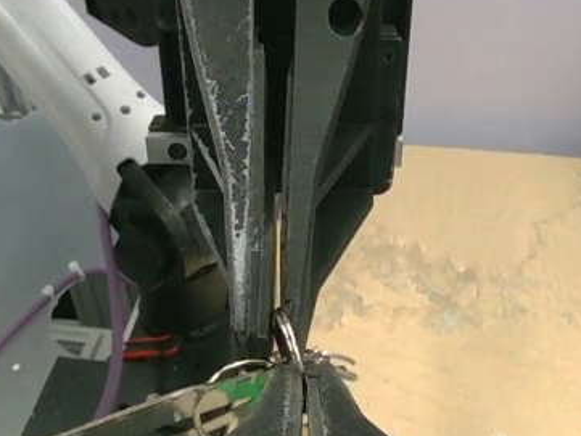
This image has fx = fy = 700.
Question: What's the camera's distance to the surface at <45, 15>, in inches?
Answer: 17.5

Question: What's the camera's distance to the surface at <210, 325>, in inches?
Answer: 19.7

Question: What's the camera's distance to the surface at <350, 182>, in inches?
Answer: 8.1

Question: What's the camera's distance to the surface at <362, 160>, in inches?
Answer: 8.0

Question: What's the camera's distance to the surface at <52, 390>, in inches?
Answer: 18.9

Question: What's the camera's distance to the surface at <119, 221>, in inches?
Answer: 17.2

